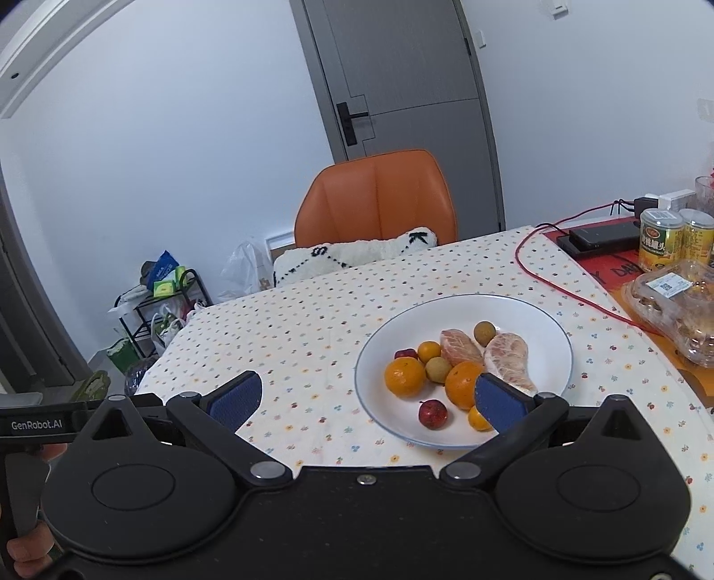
Given pixel <445, 53> and pixel <470, 221>, return the one closer to the camera. Reply in plain English.
Answer:
The nearer to the camera, of pixel <445, 53> and pixel <470, 221>, is pixel <445, 53>.
Given pixel <319, 45> and pixel <261, 176>, return the one closer to the camera. Reply in plain English.
Answer:
The nearer to the camera, of pixel <319, 45> and pixel <261, 176>, is pixel <319, 45>.
Given pixel <540, 122> and pixel <196, 191>, return the one closer to the camera. Reply in plain English.
Answer:
The nearer to the camera, of pixel <540, 122> and pixel <196, 191>, is pixel <540, 122>.
